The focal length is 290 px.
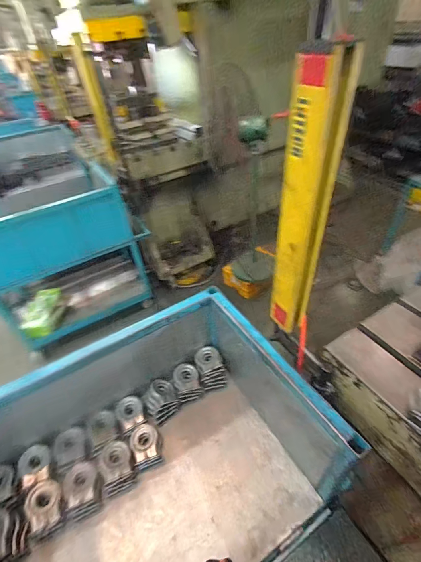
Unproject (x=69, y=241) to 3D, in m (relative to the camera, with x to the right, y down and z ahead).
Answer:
(-0.971, -0.274, 1.961)

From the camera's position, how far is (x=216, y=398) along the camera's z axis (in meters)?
1.07

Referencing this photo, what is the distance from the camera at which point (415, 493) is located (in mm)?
656

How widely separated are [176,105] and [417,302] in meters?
2.31

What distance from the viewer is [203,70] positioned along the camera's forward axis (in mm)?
2057

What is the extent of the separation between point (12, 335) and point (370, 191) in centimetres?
302.3

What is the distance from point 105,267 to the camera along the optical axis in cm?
243.4

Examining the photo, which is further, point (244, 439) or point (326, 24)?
point (326, 24)

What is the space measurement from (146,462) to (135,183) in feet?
5.46

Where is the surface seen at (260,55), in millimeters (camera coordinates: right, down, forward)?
(317, -1444, 1831)

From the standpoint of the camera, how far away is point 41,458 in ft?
3.06

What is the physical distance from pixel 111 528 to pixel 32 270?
1702mm

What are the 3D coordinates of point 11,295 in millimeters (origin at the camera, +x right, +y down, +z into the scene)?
(-1399, 101, 2002)

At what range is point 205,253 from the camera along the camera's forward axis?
8.461ft

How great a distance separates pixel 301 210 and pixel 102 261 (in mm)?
2171

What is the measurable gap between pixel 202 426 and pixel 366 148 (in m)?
2.57

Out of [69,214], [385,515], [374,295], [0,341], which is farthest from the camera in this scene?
[374,295]

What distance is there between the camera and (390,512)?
31.50 inches

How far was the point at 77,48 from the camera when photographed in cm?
153.3

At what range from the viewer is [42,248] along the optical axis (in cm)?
190.7

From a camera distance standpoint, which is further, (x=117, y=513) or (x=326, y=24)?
(x=326, y=24)

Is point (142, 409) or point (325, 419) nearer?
point (325, 419)

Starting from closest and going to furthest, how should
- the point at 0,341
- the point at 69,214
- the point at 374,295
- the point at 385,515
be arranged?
the point at 385,515 < the point at 69,214 < the point at 0,341 < the point at 374,295
